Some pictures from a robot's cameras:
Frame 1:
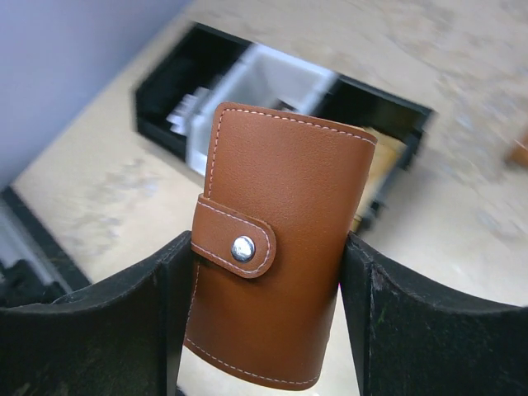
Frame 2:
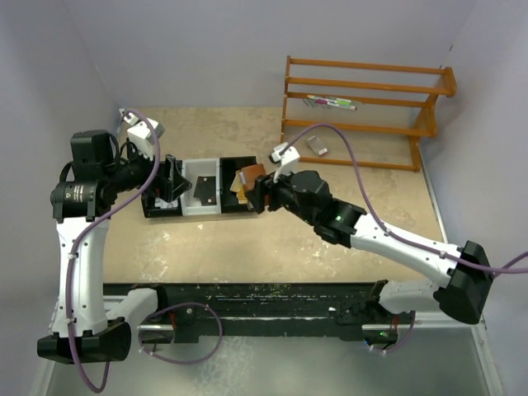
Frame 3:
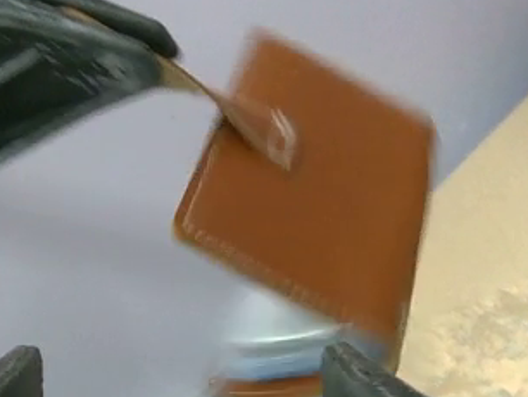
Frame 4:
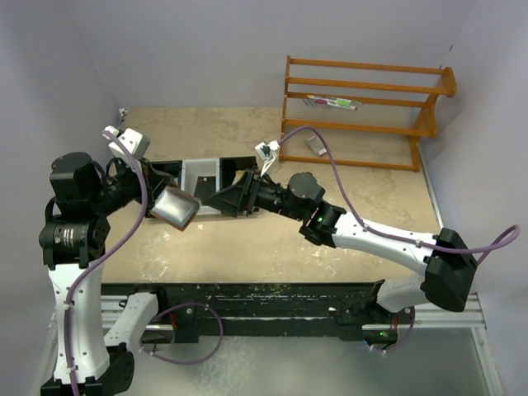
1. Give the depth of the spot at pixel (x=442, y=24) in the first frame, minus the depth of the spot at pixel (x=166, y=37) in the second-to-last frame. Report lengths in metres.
0.265 meters
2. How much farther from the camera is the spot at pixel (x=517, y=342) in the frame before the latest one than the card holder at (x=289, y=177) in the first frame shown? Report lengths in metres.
0.375 meters
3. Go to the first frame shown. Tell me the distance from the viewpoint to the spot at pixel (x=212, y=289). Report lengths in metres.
0.124 meters
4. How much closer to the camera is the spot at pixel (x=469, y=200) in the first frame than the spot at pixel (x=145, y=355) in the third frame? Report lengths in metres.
0.354 meters
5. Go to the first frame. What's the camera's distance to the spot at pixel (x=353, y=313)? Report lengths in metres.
0.120 meters
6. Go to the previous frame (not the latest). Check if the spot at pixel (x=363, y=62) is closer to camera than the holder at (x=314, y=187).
No
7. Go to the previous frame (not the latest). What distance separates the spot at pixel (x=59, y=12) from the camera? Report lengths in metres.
0.192 meters
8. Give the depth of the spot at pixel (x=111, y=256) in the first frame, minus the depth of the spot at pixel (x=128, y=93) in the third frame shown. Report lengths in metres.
0.248 meters
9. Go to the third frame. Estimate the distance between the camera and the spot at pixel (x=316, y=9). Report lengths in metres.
0.597 meters
